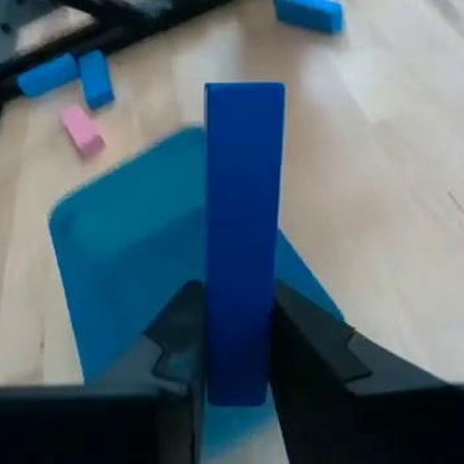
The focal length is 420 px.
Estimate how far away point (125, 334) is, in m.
0.27
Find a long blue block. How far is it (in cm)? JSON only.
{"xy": [244, 105], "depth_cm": 7.2}
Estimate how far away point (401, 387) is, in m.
0.06
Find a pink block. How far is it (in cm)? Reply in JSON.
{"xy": [80, 128], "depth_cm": 41.9}
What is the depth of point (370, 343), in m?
0.07
